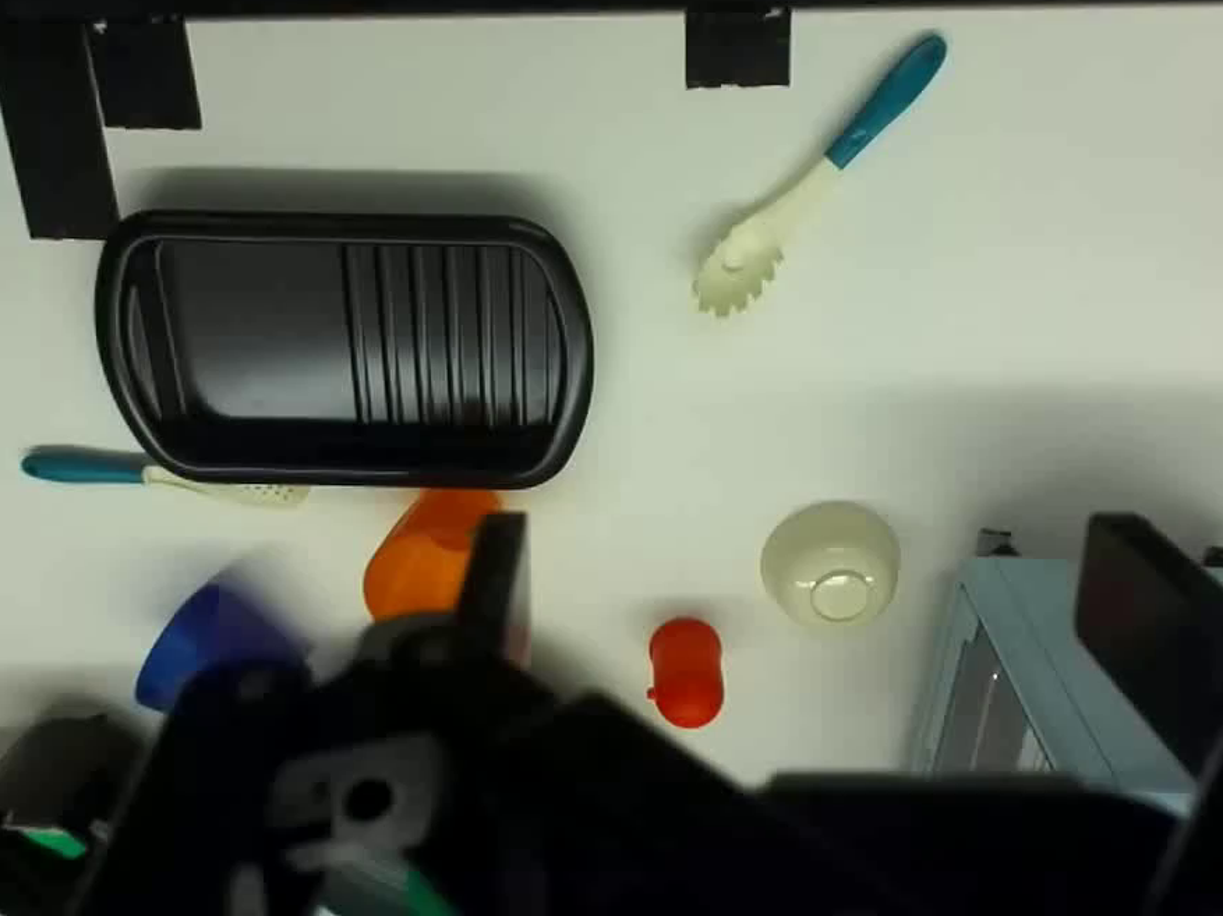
Input: How long is the black pan at (282, 332) at its longest point? I need it in mm. Roughly is fine. Digits only.
Output: 258
Input: Tell me the width of the black pan at (282, 332) in the real world. I need it in mm. Roughly is fine. Digits only.
Output: 148
Input: In the actual world, the white table at (1100, 260) is how far from the black pan at (282, 332)? I need it in mm. Roughly is fine. Digits only.
Output: 433
Input: Find the real distance, not the image one, between the upturned cream bowl at (831, 561) and the dark blue cup at (212, 640). I need it in mm. Roughly is fine. Digits only.
Output: 360
